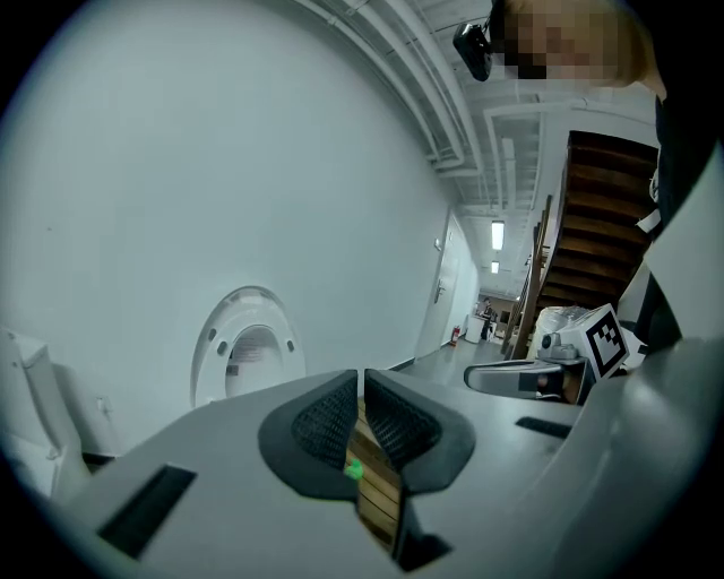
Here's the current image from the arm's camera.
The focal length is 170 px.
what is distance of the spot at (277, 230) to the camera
64.0 cm.
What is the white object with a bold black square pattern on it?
It is a white block-shaped object with a black-and-white marker printed on it.
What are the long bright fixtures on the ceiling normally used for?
They are normally used to light up the space.
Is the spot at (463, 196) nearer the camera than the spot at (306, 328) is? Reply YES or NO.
NO.
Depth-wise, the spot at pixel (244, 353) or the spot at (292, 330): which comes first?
The spot at pixel (244, 353).
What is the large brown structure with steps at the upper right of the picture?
A wooden staircase
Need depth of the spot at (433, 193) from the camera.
158.4 cm.
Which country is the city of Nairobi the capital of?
Nairobi is the capital of Kenya.
